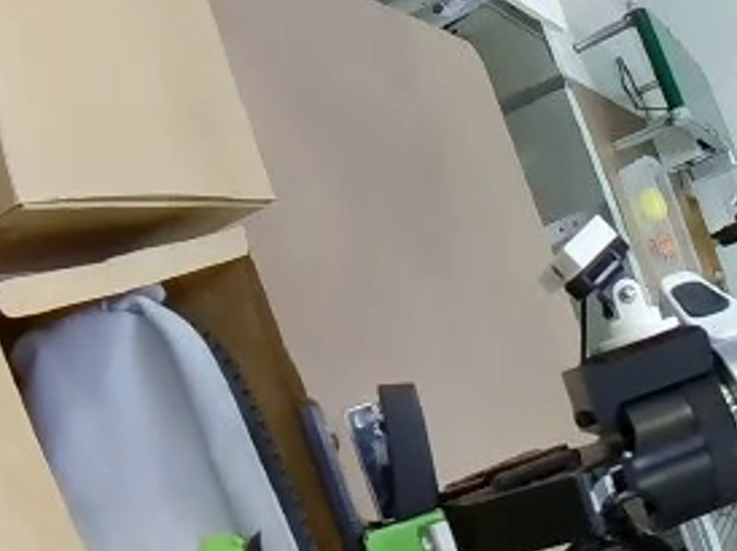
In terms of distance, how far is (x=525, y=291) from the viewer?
1070 mm

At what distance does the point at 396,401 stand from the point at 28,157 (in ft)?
0.65

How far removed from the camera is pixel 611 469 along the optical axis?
1.358 ft

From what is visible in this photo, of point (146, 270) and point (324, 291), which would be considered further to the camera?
point (324, 291)

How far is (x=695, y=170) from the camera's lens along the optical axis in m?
2.61

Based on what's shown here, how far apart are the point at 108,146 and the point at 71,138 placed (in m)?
0.02

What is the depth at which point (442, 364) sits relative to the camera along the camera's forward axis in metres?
0.83

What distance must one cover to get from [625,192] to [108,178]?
1724mm

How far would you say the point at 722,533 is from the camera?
197.2 centimetres

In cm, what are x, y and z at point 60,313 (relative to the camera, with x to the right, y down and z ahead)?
(-13.8, 1.6, 42.2)

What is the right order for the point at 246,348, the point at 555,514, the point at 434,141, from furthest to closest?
1. the point at 434,141
2. the point at 246,348
3. the point at 555,514

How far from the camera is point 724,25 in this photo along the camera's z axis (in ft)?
10.38

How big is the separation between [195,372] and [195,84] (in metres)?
0.16

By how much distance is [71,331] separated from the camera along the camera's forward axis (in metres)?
0.42

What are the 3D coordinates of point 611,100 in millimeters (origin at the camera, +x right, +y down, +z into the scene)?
(555, -406, 2177)

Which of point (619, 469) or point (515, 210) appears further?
point (515, 210)

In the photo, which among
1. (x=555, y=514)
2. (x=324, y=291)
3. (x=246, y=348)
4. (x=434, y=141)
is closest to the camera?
(x=555, y=514)

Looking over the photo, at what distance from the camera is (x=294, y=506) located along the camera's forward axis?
16.88 inches

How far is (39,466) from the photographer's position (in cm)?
33.7

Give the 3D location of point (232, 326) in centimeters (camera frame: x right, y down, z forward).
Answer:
(-7.2, 2.6, 50.8)

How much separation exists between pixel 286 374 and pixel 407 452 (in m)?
0.09

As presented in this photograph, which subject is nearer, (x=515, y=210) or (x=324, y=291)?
(x=324, y=291)

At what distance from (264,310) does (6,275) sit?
0.13 m
